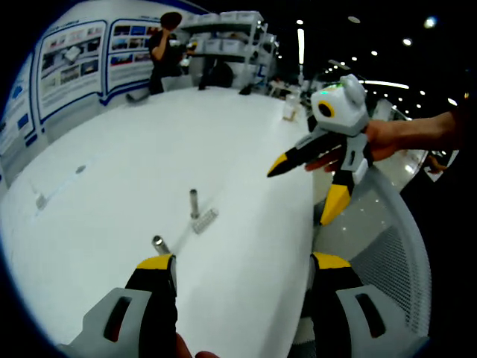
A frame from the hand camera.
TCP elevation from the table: 10cm
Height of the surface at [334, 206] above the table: 13cm
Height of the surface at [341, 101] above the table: 22cm
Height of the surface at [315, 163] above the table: 11cm
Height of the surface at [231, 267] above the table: 0cm
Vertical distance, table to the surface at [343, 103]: 22cm
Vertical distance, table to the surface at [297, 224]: 0cm
